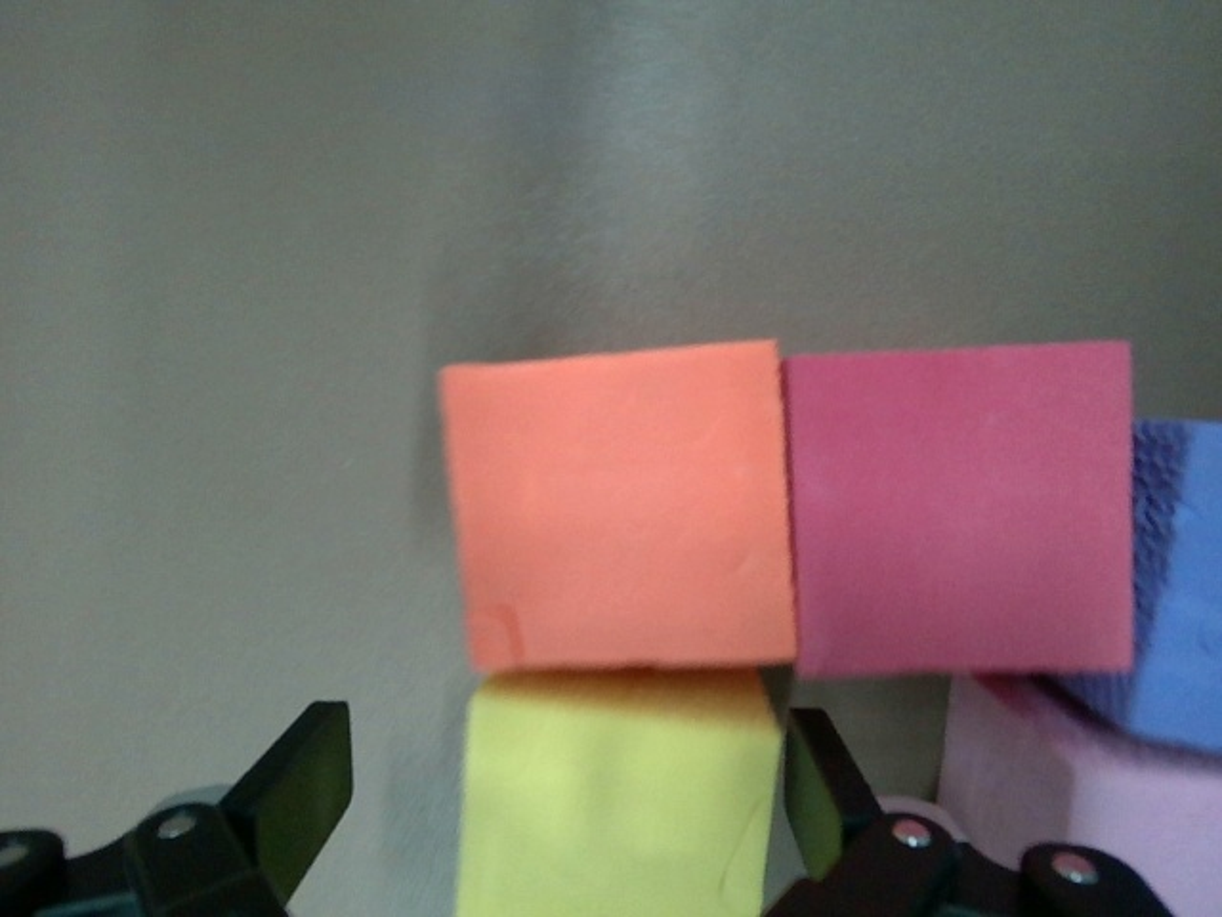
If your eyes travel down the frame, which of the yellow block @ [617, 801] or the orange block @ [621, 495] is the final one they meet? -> The yellow block
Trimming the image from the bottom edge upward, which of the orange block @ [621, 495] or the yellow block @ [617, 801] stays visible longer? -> The orange block
